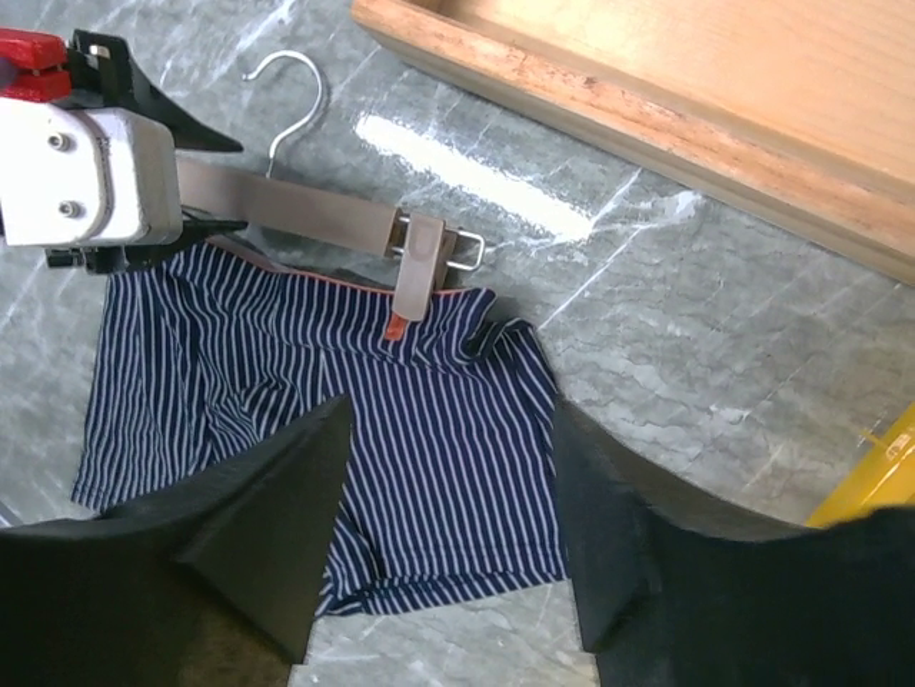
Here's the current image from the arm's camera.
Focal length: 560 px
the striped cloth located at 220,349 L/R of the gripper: left
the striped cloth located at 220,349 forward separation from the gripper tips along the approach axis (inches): 6
